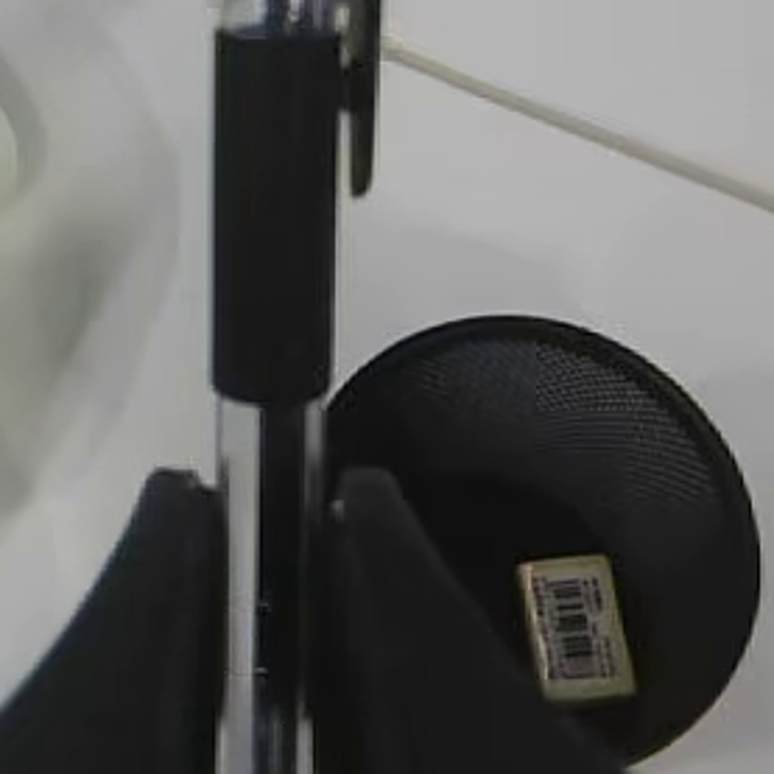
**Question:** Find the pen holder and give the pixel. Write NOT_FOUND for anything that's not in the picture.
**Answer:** (638, 448)

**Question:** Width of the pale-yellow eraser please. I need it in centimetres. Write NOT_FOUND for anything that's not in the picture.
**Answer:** 2.2

